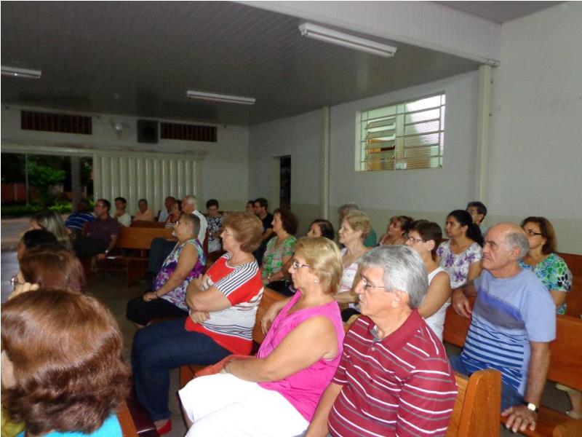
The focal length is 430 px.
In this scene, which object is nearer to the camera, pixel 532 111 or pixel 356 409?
pixel 356 409

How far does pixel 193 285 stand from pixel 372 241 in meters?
3.20

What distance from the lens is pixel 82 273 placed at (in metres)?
2.02

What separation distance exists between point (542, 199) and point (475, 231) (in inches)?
83.6

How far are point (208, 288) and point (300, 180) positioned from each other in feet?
24.5

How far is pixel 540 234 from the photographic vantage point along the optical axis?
10.6 ft

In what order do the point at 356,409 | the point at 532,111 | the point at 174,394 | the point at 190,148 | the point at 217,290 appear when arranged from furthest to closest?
the point at 190,148 → the point at 532,111 → the point at 174,394 → the point at 217,290 → the point at 356,409

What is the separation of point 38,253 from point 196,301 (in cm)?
82

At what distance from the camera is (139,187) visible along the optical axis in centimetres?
1034

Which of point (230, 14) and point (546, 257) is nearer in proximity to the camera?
point (546, 257)

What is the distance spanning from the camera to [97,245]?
629 cm

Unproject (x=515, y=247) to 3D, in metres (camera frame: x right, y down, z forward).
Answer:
(1.10, 0.14, 2.10)

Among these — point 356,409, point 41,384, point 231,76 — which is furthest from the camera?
point 231,76

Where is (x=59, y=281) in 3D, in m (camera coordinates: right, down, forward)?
(-1.01, 0.27, 1.87)

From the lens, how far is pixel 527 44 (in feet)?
17.2

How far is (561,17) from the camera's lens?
16.0 ft

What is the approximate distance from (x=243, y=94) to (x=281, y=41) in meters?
2.87

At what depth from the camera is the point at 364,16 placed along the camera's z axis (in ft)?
14.6

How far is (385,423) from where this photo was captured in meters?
1.40

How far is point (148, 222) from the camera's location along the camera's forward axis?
7941 mm

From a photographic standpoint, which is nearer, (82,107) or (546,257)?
(546,257)

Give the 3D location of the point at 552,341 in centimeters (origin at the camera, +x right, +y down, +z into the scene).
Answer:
(125, 59, 205)

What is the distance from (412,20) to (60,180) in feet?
55.0
